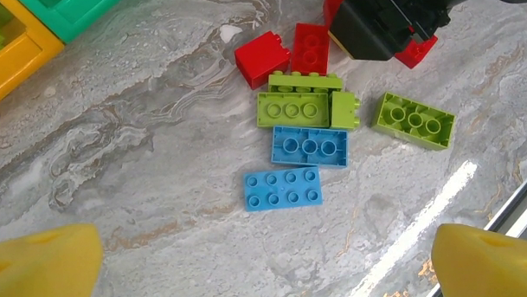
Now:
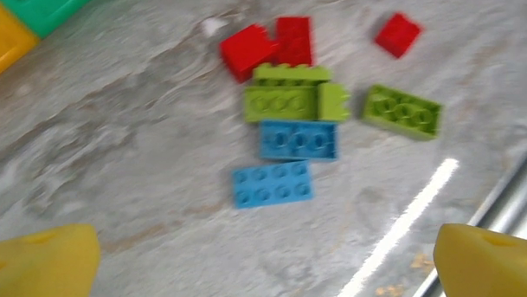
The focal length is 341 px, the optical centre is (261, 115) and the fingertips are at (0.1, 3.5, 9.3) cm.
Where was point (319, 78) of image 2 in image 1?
[332, 86]
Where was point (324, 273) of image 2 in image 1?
[330, 276]
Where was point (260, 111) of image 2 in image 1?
[273, 117]
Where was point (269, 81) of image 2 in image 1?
[282, 88]
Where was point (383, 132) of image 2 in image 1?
[394, 141]
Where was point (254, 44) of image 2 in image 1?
[269, 51]
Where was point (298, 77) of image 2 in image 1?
[310, 85]
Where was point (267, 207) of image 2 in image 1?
[277, 211]
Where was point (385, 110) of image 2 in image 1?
[396, 118]
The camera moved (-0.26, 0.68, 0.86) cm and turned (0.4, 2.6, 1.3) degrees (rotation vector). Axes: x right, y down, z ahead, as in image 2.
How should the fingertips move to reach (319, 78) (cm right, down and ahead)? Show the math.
In image 1: (332, 86)
Lens distortion: small
With the camera's turn undone = (332, 86) rotated by (-0.4, -2.6, -1.3) degrees = (315, 87)
Shift in y = 87 − 78 = 9 px, too small to triangulate
Depth by eye ≈ 28.5 cm
Right of the camera = (x − centre x) × depth / focal length = (319 − 261) × 28.5 / 341 = 4.8 cm
Down from the camera = (y − centre y) × depth / focal length = (78 − 115) × 28.5 / 341 = -3.1 cm
From the fingertips = (right, down, depth) − fingertips = (4.8, -3.1, 28.5) − (0.1, 3.5, 9.3) = (4.7, -6.6, 19.2) cm
Between the fingers? no
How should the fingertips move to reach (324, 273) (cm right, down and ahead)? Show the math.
In image 1: (330, 276)
Lens distortion: small
With the camera's turn undone = (330, 276) rotated by (-0.4, -2.6, -1.3) degrees = (318, 276)
Shift in x = 318 − 324 = -6 px, too small to triangulate
Depth by eye ≈ 27.7 cm
Right of the camera = (x − centre x) × depth / focal length = (324 − 261) × 27.7 / 341 = 5.1 cm
Down from the camera = (y − centre y) × depth / focal length = (273 − 115) × 27.7 / 341 = 12.8 cm
From the fingertips = (right, down, depth) − fingertips = (5.1, 12.8, 27.7) − (0.1, 3.5, 9.3) = (5.0, 9.3, 18.4) cm
Between the fingers? no
